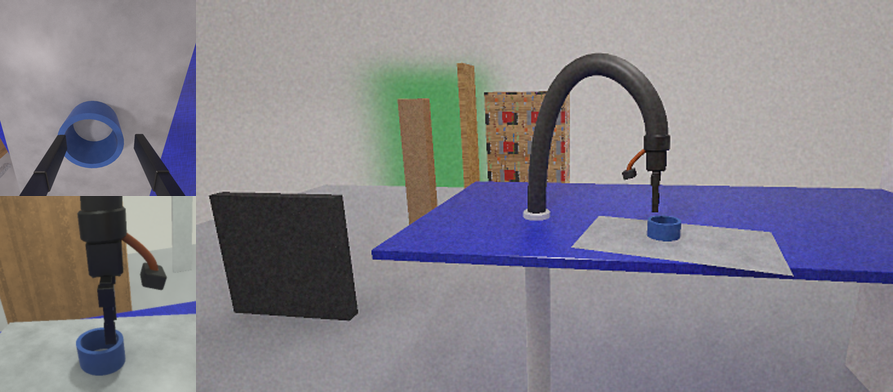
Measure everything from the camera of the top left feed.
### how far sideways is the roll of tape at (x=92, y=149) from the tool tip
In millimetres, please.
13 mm left

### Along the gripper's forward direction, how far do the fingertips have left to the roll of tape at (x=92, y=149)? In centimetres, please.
Approximately 5.8 cm

